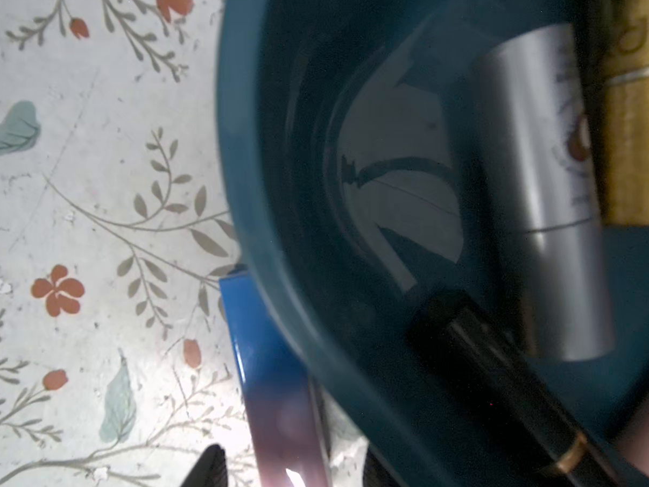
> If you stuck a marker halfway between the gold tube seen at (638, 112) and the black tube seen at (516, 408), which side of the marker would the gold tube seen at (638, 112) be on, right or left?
right
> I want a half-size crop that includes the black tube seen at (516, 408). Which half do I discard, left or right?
left
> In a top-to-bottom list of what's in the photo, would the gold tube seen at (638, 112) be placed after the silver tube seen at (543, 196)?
no
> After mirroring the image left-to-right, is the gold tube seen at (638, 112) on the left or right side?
left
